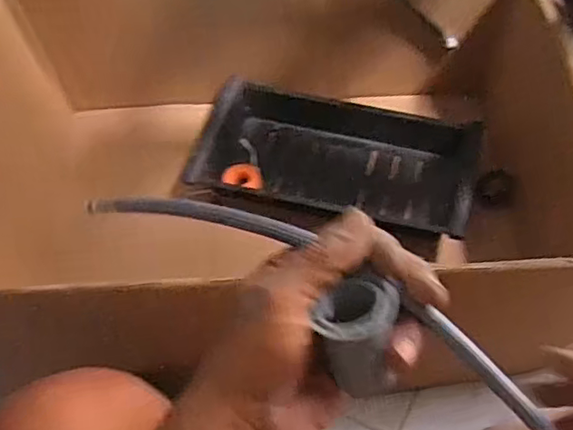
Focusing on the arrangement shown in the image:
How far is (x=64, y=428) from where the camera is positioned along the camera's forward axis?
43.0 cm

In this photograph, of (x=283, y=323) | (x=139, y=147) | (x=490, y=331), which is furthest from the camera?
(x=139, y=147)

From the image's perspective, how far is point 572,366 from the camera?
1.022 feet

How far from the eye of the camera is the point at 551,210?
73.7cm

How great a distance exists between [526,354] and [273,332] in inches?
19.16

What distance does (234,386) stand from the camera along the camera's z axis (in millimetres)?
285

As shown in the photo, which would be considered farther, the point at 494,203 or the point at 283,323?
the point at 494,203

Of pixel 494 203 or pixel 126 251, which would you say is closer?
pixel 494 203

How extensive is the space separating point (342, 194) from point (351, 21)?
265 mm

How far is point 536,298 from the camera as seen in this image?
0.65 metres

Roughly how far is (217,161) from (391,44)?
1.042 ft

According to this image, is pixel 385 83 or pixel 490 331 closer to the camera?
pixel 490 331

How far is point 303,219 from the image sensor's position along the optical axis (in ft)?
2.71

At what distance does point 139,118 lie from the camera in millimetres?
993

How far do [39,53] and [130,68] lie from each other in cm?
12.4

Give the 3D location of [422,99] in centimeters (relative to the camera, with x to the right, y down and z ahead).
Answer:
(21.3, -17.4, 91.5)

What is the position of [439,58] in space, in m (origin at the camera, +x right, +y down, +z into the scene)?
(0.230, -0.228, 0.891)

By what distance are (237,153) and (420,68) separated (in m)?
0.30

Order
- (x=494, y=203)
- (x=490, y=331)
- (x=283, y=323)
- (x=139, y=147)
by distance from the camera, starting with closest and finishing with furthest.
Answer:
(x=283, y=323) → (x=490, y=331) → (x=494, y=203) → (x=139, y=147)

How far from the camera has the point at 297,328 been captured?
285mm

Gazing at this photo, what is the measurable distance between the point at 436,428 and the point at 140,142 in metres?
0.65

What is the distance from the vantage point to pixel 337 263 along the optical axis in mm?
298

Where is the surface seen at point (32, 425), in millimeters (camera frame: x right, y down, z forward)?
(-184, 155, 429)
